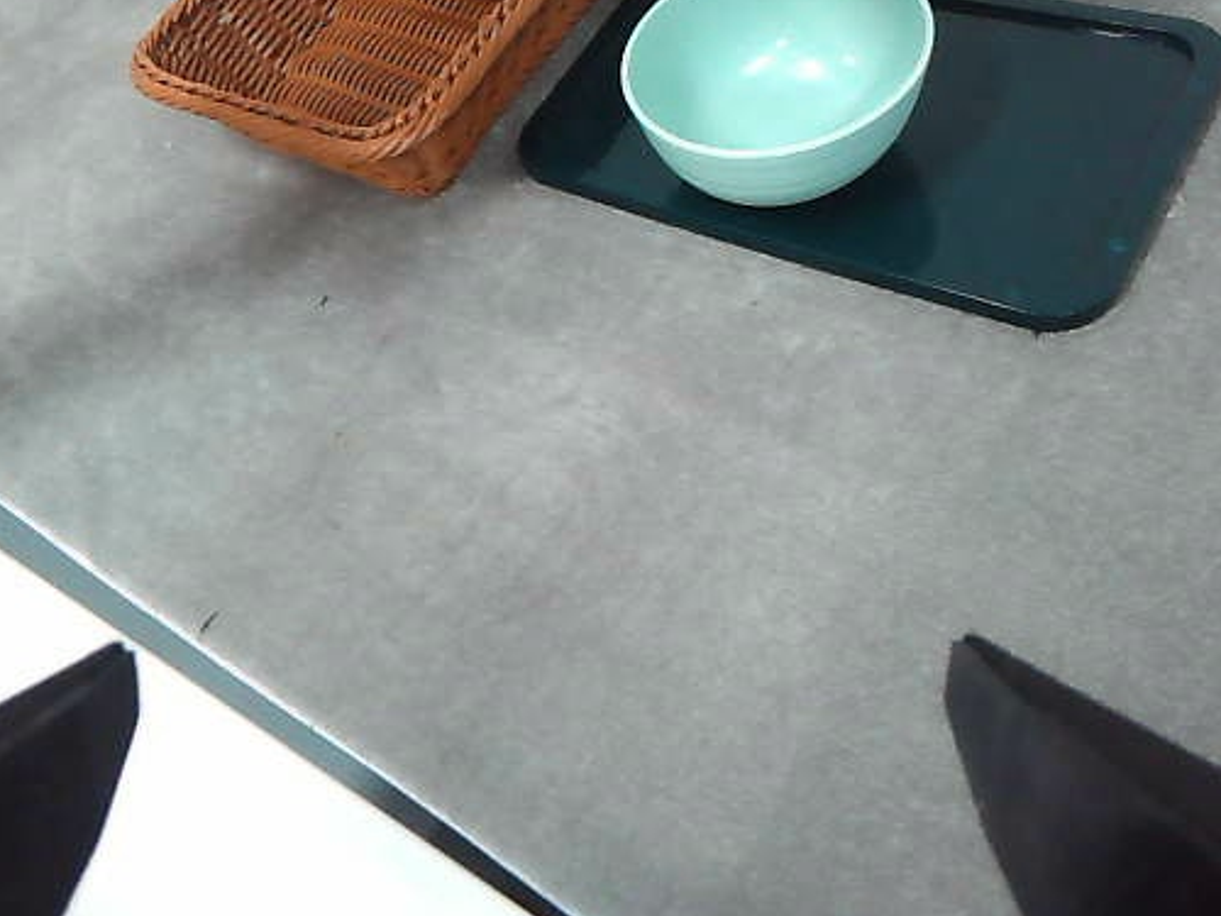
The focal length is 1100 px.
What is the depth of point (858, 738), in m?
0.341
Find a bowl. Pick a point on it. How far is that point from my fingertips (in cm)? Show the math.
Where the fingertips would meet: pixel (550, 674), depth ≈ 12.3 cm
Bowl: pixel (777, 74), depth ≈ 48.3 cm
Forward = object depth − fingertip depth = 48.3 − 12.3 = 36.0 cm
Right of the fingertips ≈ 10.2 cm
Down from the fingertips ≈ -17.6 cm
Distance = √(forward² + right² + down²) = √(36.0² + 10.2² + (-17.6)²) = 41.3 cm
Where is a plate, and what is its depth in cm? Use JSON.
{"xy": [1058, 147], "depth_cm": 43.8}
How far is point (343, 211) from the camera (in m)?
0.538
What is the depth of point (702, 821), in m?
0.340
